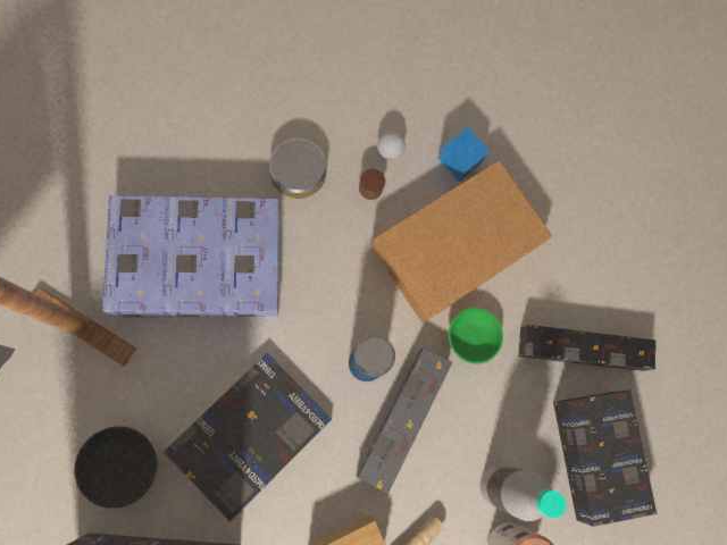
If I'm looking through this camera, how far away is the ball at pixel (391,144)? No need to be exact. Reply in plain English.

Along the camera's viewing axis, the ball at pixel (391,144) is 110 cm out.

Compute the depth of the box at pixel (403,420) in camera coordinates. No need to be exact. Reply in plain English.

The estimated depth of the box at pixel (403,420) from the camera is 102 cm.

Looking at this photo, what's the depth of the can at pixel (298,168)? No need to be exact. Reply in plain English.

The can at pixel (298,168) has a depth from the camera of 109 cm.

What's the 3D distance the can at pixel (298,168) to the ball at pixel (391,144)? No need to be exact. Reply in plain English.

Going straight from the can at pixel (298,168) to the ball at pixel (391,144) covers 14 cm.

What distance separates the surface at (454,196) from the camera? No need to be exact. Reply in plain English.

Relative to the camera, the surface at (454,196) sits at a depth of 108 cm.

